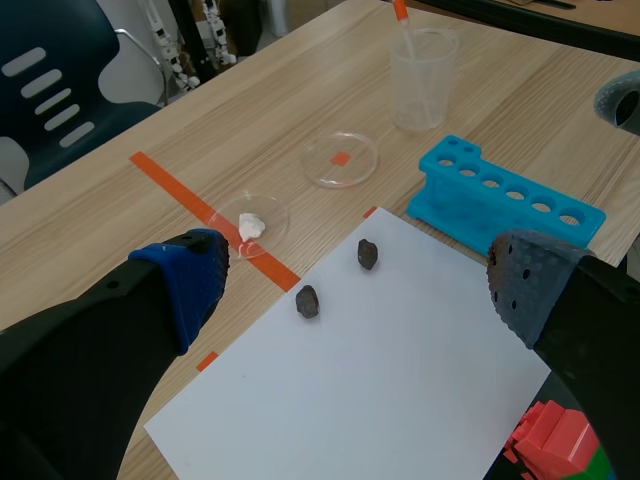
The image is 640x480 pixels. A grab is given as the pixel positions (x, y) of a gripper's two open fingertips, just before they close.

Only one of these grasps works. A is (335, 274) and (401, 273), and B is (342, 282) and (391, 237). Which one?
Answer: B

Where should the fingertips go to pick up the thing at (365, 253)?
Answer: [[347, 258], [388, 258]]

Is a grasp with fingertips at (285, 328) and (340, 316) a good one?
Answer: No

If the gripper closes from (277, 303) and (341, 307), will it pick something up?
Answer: Yes

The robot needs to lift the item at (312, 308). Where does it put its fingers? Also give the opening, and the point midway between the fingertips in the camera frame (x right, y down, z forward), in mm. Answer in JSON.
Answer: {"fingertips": [[286, 311], [329, 298]], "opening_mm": 41, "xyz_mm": [-14, 52, 354]}

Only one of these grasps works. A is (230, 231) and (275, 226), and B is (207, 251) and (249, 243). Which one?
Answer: A

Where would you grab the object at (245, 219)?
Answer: [[232, 232], [274, 225]]

